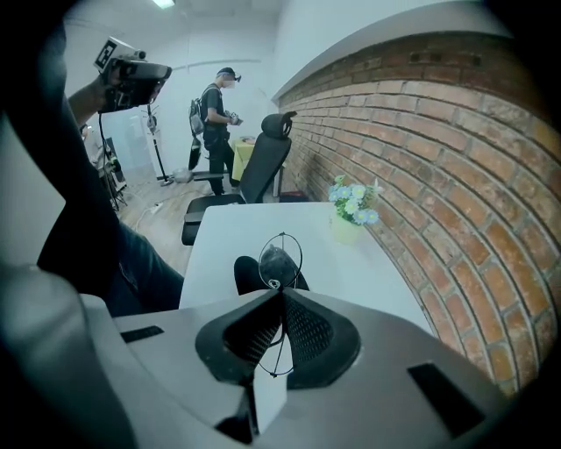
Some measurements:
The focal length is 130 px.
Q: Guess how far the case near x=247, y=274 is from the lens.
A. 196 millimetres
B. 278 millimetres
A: B
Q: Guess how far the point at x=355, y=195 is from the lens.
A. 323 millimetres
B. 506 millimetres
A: A
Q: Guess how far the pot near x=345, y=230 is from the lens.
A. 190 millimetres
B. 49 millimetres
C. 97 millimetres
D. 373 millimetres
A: D
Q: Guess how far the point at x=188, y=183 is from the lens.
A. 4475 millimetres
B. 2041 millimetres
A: B
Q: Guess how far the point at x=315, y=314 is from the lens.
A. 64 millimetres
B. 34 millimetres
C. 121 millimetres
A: A
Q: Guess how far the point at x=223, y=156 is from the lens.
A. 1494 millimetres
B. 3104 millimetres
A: A
